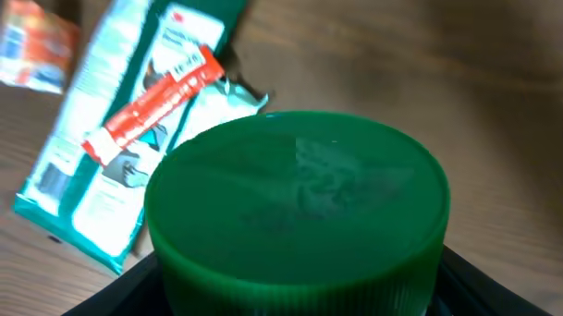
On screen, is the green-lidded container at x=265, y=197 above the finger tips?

Yes.

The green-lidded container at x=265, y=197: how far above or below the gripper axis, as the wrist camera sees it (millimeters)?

Target offset 33 mm up.

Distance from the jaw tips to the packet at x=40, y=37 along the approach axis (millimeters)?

The packet at x=40, y=37: 216 mm.

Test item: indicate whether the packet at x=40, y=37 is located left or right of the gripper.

left

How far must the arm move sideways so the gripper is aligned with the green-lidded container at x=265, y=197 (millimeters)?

That's 6 mm to the left.

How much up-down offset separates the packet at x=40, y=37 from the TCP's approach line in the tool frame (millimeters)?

Nudge it 51 mm up.

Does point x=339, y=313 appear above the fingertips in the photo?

No.

